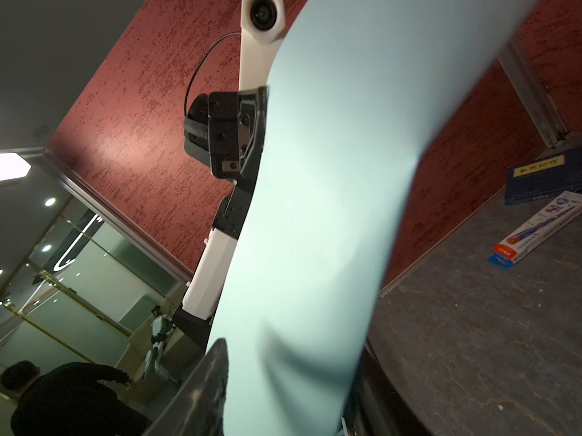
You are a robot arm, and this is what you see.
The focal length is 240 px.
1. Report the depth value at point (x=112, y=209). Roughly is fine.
67 cm.
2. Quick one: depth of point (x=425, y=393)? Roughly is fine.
49 cm.
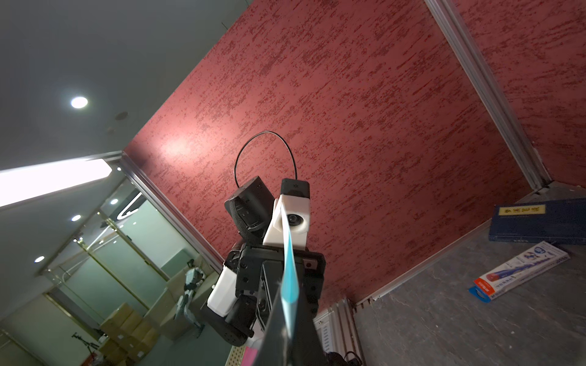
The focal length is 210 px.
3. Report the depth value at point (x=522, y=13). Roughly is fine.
42 cm.
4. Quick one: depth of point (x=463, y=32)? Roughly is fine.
55 cm.
